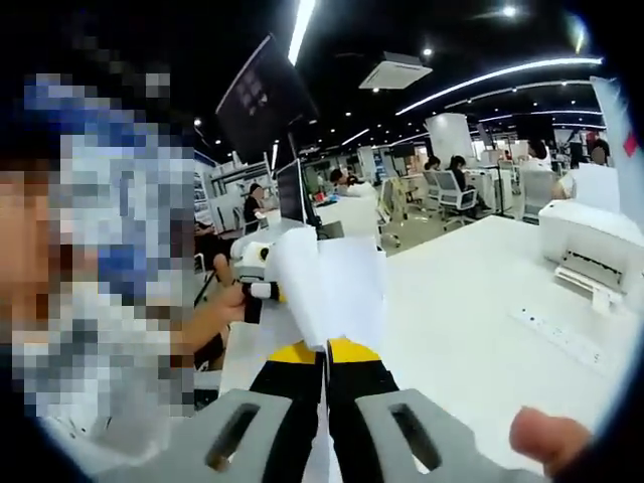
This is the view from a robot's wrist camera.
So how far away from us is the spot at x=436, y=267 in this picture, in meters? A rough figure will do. 0.61 meters
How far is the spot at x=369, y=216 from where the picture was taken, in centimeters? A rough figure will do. 224 centimeters
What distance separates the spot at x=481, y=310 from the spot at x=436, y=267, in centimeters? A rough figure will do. 26 centimeters
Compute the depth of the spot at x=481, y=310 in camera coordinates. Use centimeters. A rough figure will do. 37 centimeters
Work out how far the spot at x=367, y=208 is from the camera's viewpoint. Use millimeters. 2226 millimeters
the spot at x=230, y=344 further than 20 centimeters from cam Yes
